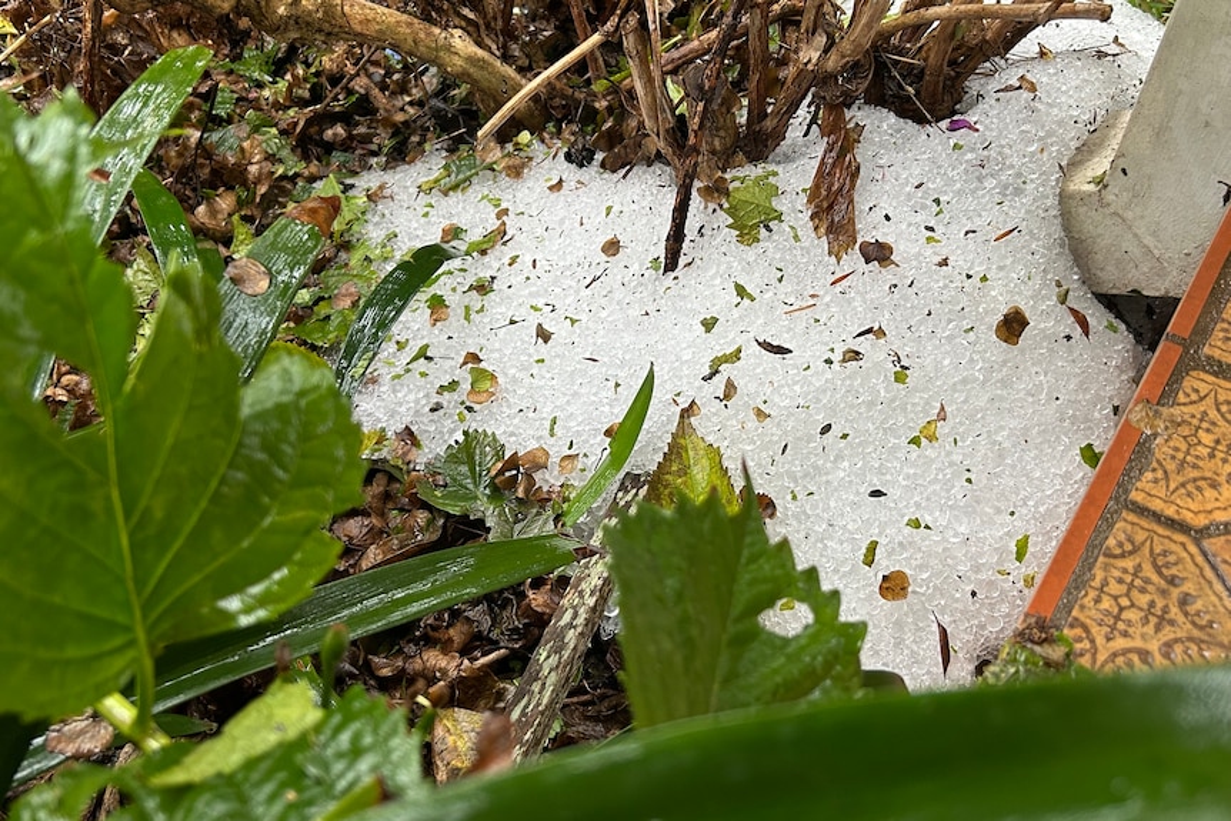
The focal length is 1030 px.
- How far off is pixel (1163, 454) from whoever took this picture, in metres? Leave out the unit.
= 0.432
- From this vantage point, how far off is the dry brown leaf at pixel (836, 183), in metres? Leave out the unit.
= 0.549
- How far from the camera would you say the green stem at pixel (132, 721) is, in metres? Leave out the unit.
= 0.204
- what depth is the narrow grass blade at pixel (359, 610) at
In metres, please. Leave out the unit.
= 0.379
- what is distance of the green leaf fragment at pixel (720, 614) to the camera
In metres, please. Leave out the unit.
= 0.216
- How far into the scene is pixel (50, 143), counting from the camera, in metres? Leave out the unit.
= 0.193
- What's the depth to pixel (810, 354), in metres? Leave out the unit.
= 0.534
